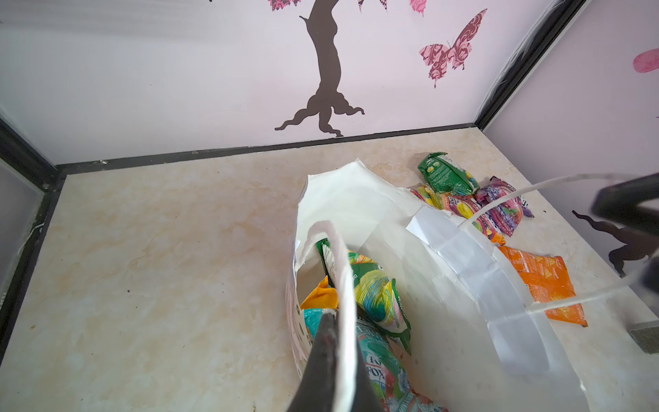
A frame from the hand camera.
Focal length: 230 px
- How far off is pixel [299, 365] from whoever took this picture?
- Approximately 278 millimeters.
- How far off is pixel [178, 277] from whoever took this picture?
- Approximately 377 millimeters.
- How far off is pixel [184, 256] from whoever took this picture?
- Approximately 396 millimeters.
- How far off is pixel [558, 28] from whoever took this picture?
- Approximately 611 millimeters.
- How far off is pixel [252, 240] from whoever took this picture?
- Approximately 434 millimeters.
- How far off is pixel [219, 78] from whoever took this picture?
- Approximately 452 millimeters.
